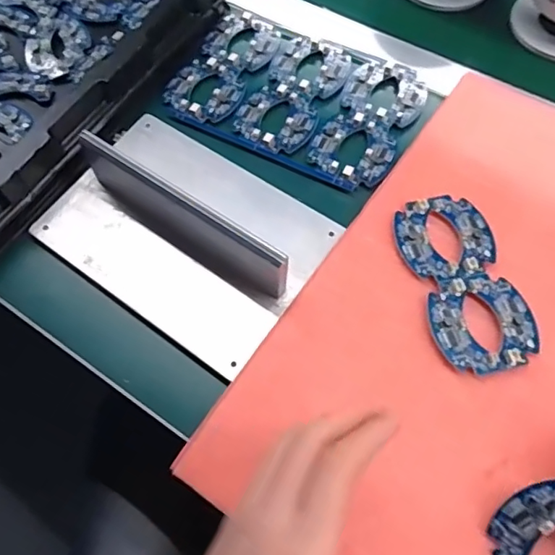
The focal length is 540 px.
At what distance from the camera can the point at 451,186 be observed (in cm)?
40.8

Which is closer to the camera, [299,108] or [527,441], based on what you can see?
[527,441]

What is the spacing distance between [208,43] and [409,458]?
0.383m

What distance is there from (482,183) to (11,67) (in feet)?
1.304

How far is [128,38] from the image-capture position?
1.416 feet

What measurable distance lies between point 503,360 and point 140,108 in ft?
1.120

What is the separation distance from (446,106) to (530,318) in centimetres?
18.5

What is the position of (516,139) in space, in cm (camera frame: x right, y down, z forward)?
(18.1, -10.6, 42.3)

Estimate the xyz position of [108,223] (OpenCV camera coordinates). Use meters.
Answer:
(-0.129, -0.042, 0.398)

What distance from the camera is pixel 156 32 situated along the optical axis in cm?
44.3

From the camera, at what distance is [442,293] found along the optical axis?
36.8 cm

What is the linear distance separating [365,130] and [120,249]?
0.219 metres

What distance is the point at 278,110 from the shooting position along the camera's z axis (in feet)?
1.488

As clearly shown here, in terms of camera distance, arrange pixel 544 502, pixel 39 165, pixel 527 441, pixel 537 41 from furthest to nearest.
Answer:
pixel 537 41, pixel 39 165, pixel 527 441, pixel 544 502

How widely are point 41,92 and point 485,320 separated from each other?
384mm

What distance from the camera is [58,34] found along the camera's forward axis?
45.3cm

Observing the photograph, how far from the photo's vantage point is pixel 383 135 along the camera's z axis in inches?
17.29

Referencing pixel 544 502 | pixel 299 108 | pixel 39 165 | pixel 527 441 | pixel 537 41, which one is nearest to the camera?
pixel 544 502

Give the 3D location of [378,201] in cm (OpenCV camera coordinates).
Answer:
(7.4, -5.7, 40.4)

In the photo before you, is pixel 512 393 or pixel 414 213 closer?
pixel 512 393

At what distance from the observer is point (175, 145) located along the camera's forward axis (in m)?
0.430

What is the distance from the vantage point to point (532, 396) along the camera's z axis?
351 mm
